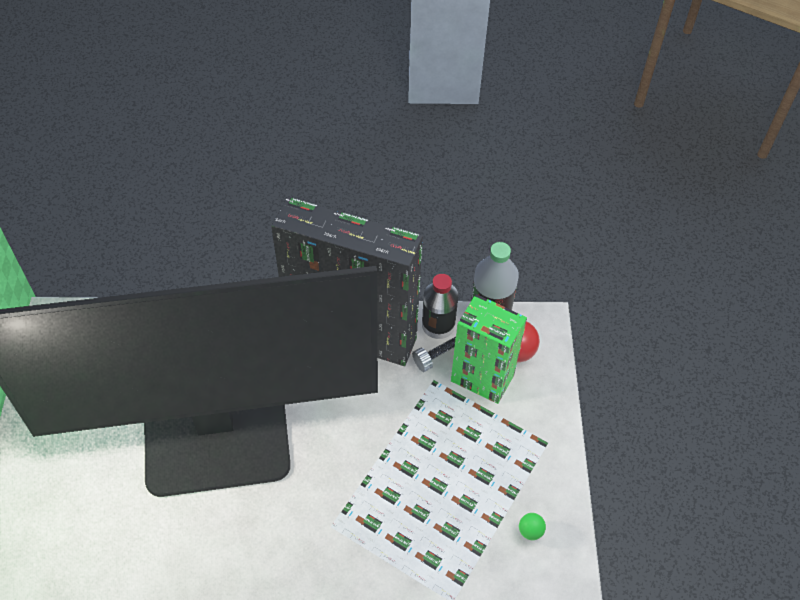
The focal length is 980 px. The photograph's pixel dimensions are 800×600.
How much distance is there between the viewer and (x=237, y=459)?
4.922ft

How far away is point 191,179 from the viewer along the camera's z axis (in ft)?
8.862

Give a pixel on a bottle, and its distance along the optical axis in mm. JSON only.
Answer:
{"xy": [439, 307], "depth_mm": 1566}

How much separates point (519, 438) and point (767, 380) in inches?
42.76

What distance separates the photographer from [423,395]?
157.9 centimetres

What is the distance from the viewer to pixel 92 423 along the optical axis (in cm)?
142.1

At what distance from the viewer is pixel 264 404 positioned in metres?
1.454

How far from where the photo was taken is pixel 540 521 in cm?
142.3

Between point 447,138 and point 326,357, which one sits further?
point 447,138

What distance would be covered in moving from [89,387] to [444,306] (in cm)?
55.5

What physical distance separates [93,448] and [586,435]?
118.7cm

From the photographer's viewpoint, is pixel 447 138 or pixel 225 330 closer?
pixel 225 330

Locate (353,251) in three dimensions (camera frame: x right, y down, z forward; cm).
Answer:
(-6.6, -6.9, 139.7)

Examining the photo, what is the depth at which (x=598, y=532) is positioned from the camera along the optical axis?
214.5cm

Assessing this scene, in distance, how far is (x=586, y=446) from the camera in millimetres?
2262

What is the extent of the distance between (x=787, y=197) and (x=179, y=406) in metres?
1.935

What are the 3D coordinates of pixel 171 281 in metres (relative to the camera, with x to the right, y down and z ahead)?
(-0.584, -0.047, 2.506)

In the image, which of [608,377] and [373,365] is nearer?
[373,365]
